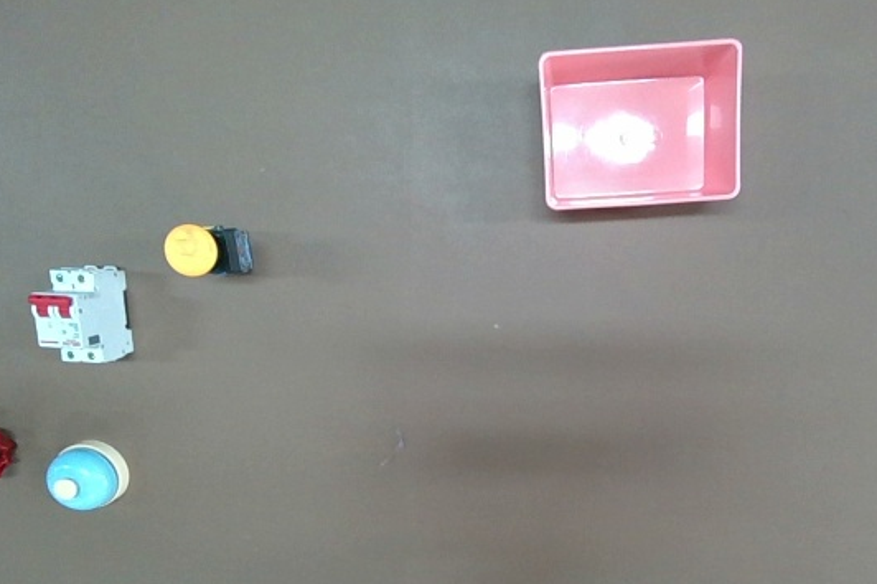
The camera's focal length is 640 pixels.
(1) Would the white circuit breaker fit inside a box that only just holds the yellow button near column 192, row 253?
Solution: no
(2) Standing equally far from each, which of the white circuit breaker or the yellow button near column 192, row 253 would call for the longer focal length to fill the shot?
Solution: the yellow button
